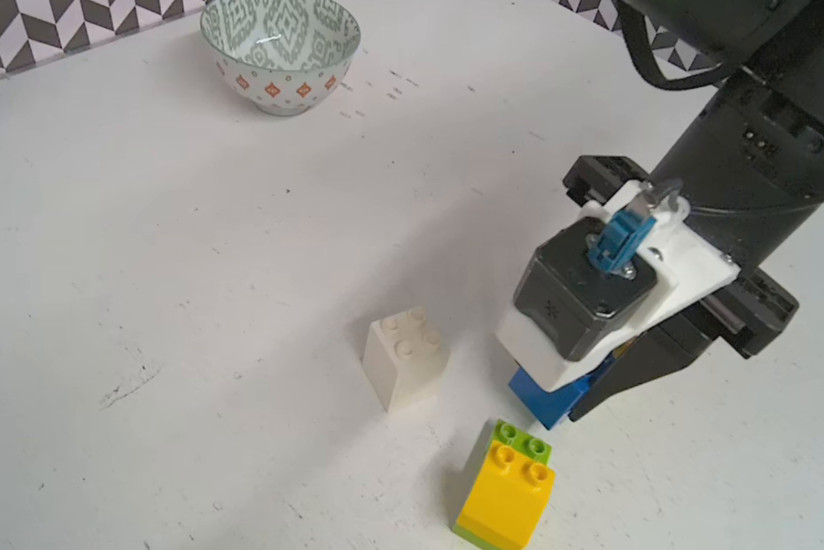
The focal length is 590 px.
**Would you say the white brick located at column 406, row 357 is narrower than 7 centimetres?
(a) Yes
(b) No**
(a)

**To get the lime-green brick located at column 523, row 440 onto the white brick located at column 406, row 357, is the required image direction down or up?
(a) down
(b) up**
(b)

